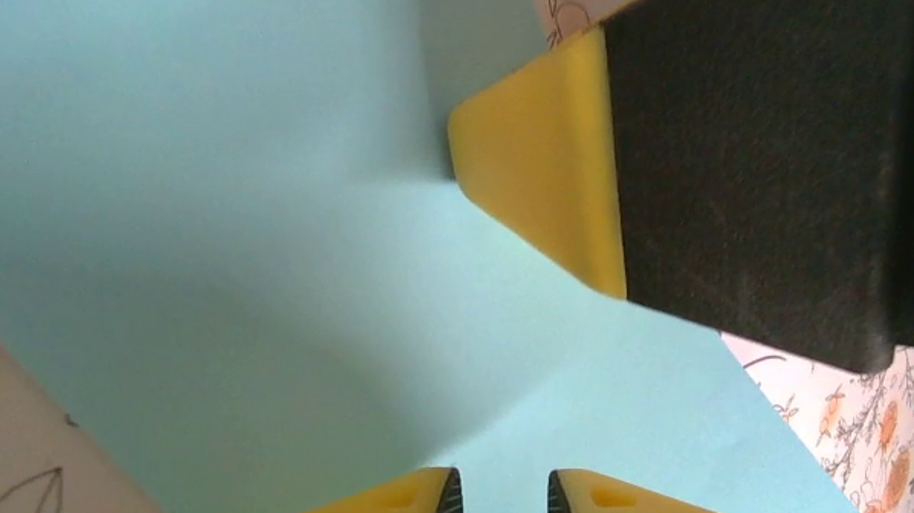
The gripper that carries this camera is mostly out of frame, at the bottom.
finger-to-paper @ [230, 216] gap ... 5.9cm
